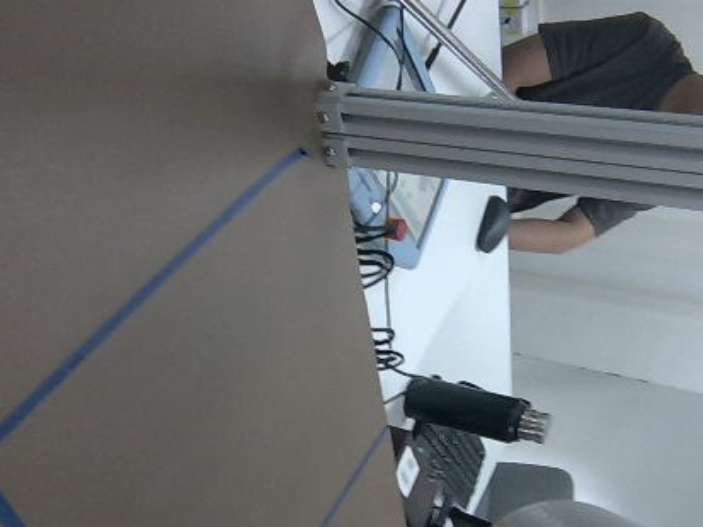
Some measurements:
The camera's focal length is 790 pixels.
Looking at this photo, what's the depth of the spot at (697, 332)? -> 2428 mm
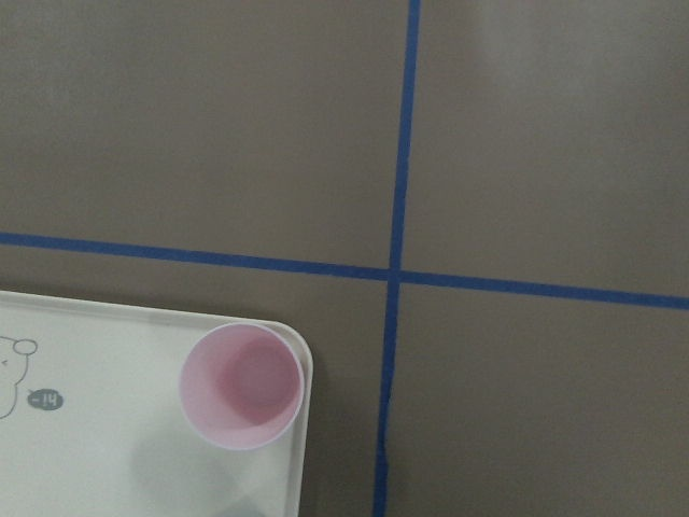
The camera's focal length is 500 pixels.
Looking at this photo, what's the depth of the spot at (607, 408)? -> 379 mm
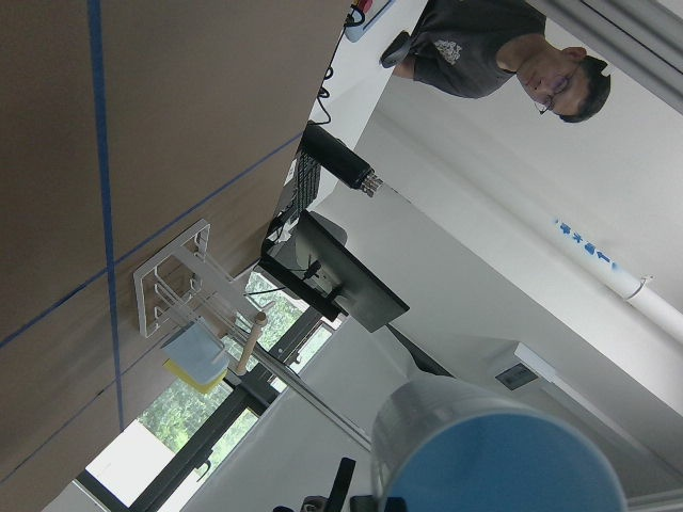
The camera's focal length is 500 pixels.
Looking at this photo, what's the depth of the spot at (571, 83)? -> 1422 mm
